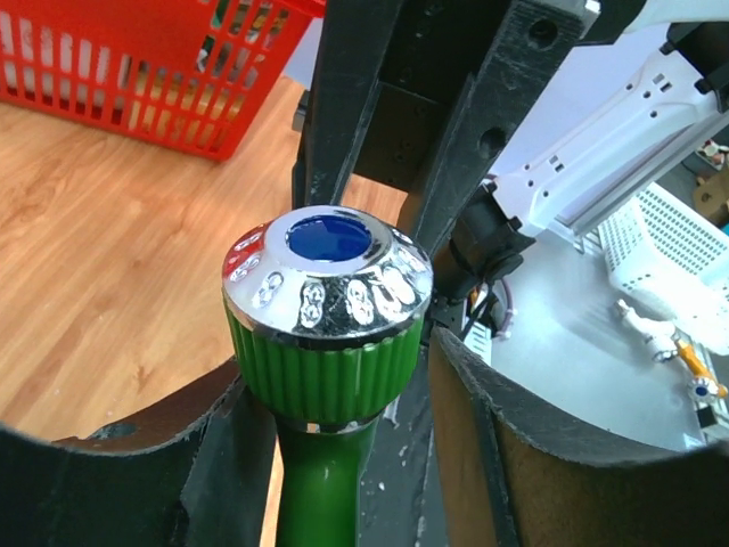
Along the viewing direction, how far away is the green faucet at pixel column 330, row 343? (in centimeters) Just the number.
8.8
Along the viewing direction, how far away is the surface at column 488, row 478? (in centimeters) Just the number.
7.8
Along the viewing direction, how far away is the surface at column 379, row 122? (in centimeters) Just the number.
15.4
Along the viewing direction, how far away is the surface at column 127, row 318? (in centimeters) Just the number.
41.6
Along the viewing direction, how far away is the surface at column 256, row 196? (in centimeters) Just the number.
56.6
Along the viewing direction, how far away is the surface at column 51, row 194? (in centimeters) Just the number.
44.6
